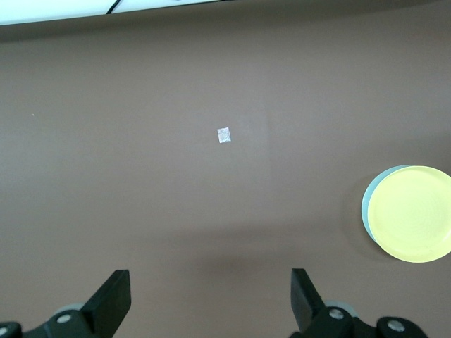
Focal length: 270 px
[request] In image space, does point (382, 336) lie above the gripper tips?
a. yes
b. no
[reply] b. no
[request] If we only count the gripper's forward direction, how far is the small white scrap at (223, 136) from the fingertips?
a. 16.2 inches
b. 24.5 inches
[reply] a. 16.2 inches
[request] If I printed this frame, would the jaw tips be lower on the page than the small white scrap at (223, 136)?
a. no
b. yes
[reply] b. yes
